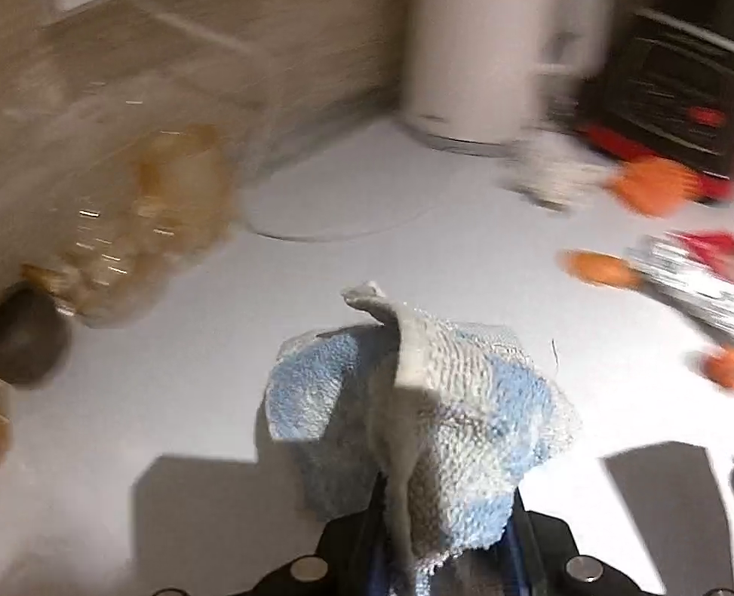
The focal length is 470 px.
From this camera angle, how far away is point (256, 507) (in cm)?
21.2

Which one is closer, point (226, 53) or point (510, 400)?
point (510, 400)

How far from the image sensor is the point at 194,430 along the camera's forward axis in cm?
24.7

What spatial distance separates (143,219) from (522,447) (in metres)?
0.323

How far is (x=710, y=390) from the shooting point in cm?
24.0

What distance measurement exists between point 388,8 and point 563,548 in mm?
571

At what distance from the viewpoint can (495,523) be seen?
85mm

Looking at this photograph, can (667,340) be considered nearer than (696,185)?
Yes

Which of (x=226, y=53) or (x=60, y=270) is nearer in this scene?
(x=60, y=270)

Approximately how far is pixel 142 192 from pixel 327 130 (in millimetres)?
239

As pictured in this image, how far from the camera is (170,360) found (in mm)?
286

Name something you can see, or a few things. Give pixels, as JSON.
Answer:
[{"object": "dark pot", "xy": [26, 336]}]

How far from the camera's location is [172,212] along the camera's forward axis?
0.336 meters

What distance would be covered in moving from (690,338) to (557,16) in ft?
1.057

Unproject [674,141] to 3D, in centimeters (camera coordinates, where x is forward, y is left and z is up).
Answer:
(39.4, -31.1, 18.2)

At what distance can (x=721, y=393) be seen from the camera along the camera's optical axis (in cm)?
23.7

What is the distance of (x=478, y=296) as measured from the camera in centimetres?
31.0

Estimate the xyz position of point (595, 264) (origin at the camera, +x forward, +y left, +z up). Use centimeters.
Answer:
(32.0, -17.0, 3.0)
